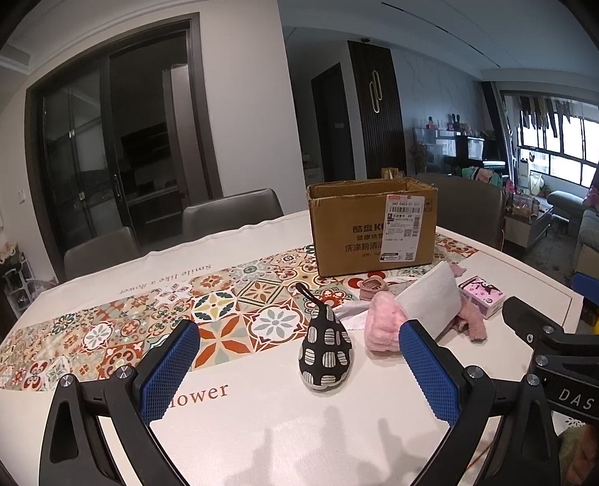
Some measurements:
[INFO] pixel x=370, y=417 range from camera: 18.4 cm
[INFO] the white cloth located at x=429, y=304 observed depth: 23.7 cm
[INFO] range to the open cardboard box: 40.0 cm
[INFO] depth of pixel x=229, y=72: 125.4 cm
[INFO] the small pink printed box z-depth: 27.2 cm
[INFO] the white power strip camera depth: Not found
